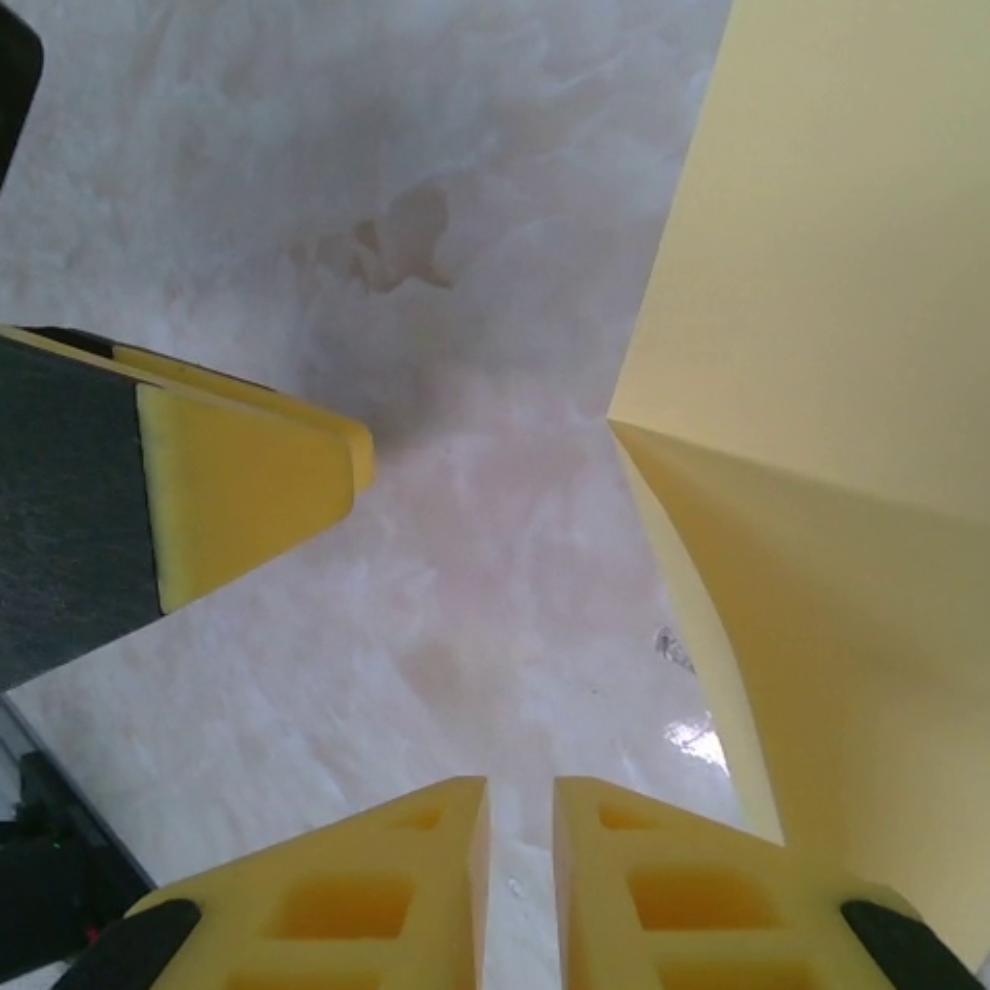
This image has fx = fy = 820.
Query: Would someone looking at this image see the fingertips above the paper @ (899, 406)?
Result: no
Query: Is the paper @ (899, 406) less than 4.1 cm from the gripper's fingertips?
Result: no
